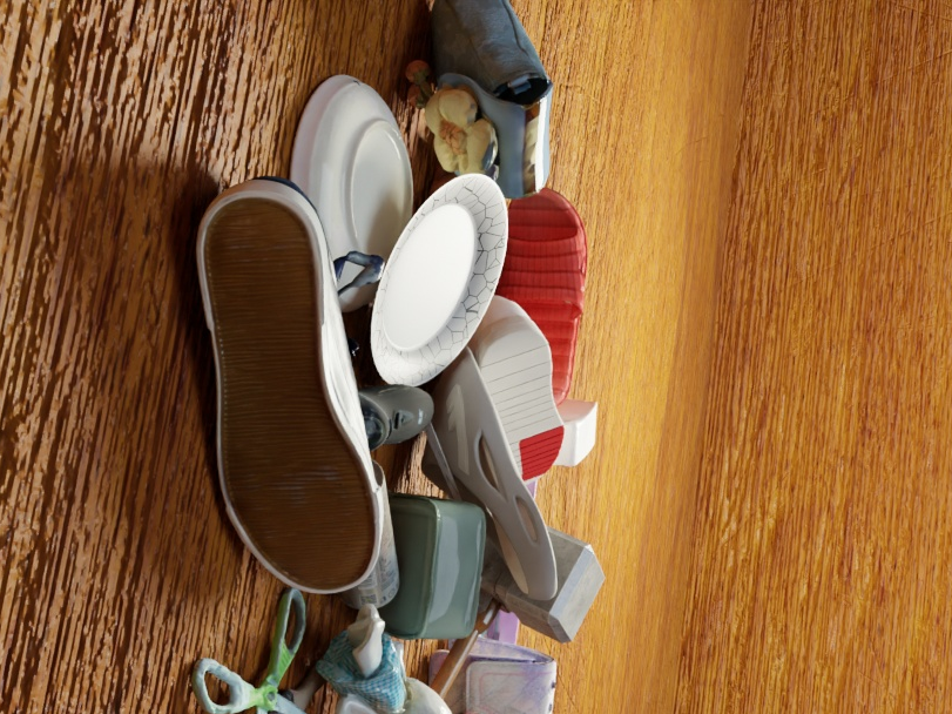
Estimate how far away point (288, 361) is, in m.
0.677
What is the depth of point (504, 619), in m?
1.196
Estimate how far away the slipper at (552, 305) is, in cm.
118.3
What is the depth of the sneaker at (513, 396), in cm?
113.0
